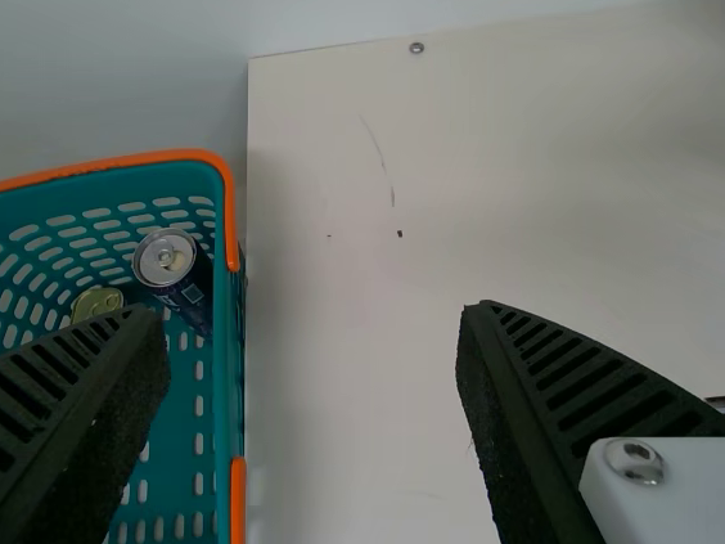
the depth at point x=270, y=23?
47.2cm
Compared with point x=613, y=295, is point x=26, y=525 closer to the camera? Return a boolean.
True
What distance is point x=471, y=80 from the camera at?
47.1cm
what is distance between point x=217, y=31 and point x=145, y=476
43.5cm
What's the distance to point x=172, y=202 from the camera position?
44.7cm
